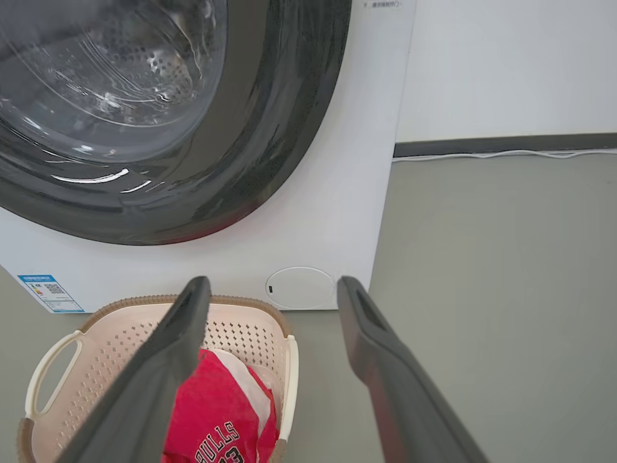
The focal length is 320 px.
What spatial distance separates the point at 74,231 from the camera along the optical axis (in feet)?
1.217

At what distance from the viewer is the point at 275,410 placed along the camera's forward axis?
40.4 centimetres

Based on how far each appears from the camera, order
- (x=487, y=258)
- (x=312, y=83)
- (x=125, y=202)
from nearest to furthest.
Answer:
(x=312, y=83), (x=125, y=202), (x=487, y=258)

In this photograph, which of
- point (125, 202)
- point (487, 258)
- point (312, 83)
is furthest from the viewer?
point (487, 258)

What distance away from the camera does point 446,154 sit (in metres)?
0.867

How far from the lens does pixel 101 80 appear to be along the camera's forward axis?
31.3cm

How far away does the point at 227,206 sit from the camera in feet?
1.130

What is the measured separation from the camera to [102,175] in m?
0.342

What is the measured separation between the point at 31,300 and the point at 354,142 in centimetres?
73.2

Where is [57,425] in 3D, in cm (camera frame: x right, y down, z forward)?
(-29.8, 23.3, 33.4)

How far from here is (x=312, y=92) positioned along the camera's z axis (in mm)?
263

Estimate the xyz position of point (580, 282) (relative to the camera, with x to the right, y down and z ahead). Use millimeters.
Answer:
(474, 90, 597)

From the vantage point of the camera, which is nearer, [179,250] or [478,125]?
[179,250]

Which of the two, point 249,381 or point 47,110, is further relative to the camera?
point 249,381

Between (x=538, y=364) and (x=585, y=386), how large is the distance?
0.198 ft

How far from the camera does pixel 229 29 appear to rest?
243 mm

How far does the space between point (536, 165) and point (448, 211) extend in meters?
0.297

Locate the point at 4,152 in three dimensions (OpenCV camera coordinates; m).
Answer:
(-0.346, -0.091, 0.311)

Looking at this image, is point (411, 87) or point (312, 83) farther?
point (411, 87)

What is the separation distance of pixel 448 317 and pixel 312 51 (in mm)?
481

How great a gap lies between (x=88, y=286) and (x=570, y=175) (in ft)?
3.465

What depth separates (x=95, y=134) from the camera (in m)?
0.335

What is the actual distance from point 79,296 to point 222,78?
1.574ft
